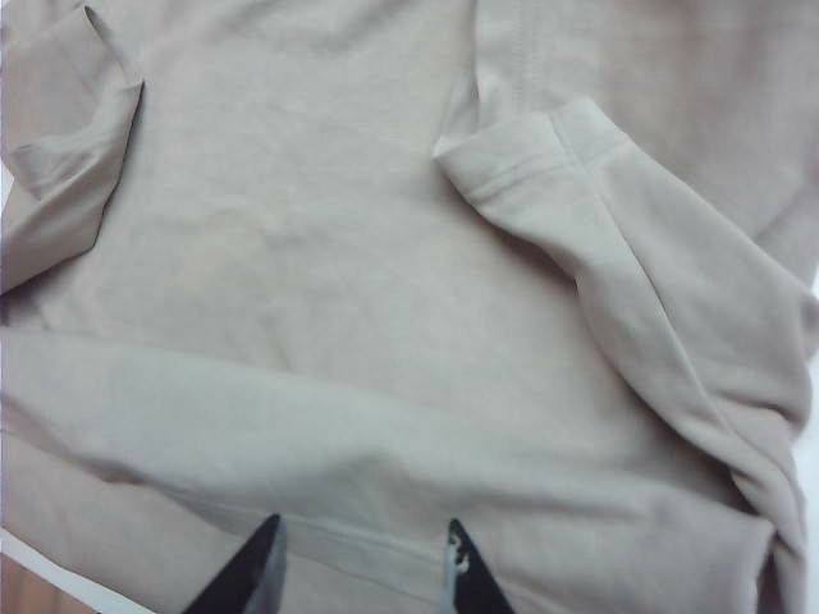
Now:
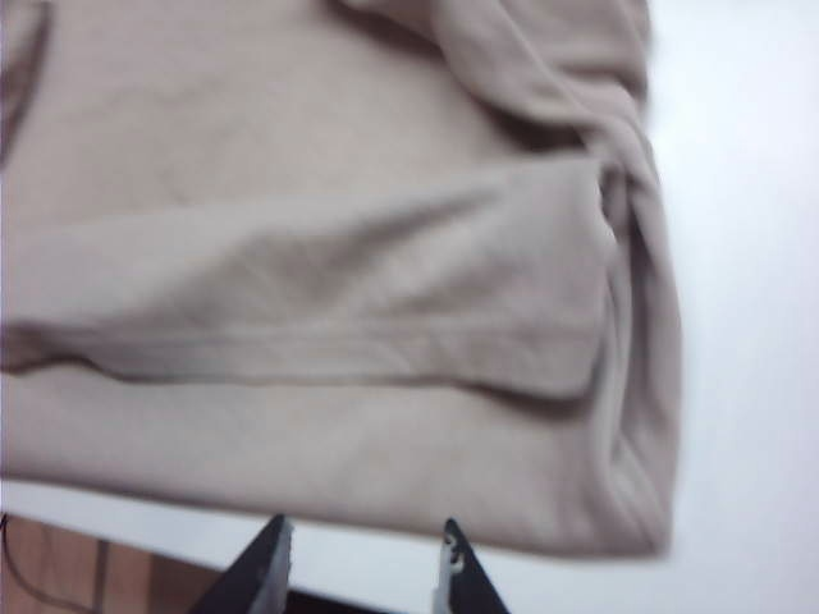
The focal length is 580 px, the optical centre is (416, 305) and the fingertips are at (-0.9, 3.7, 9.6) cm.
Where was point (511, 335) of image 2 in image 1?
out of view
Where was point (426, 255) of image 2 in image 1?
[547, 540]
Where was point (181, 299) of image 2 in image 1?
[282, 489]
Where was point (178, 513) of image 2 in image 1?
out of view
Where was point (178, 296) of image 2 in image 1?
[280, 485]
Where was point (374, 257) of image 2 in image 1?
[487, 512]
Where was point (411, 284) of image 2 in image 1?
[525, 559]
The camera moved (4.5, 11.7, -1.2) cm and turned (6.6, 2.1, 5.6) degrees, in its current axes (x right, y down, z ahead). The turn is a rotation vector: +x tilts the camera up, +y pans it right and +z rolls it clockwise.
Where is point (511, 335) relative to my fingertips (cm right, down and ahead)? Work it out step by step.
Same point in image 1: out of view, so can't triangulate
Depth by eye: about 20.1 cm
Right of the camera = (x - centre x) * depth / focal length = (511 - 416) * 20.1 / 580 = 3.3 cm
Down from the camera = (y - centre y) * depth / focal length = (335 - 305) * 20.1 / 580 = 1.0 cm
From the fingertips = (right, down, depth) - fingertips = (3.3, 1.0, 20.1) - (-0.9, 3.7, 9.6) = (4.2, -2.7, 10.5) cm
Between the fingers? no
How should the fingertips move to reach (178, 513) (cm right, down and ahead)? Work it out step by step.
Same point in image 1: out of view, so can't triangulate
Depth by eye: about 27.8 cm
Right of the camera = (x - centre x) * depth / focal length = (178 - 416) * 27.8 / 580 = -11.4 cm
Down from the camera = (y - centre y) * depth / focal length = (513 - 305) * 27.8 / 580 = 10.0 cm
From the fingertips = (right, down, depth) - fingertips = (-11.4, 10.0, 27.8) - (-0.9, 3.7, 9.6) = (-10.5, 6.3, 18.2) cm
Between the fingers? no
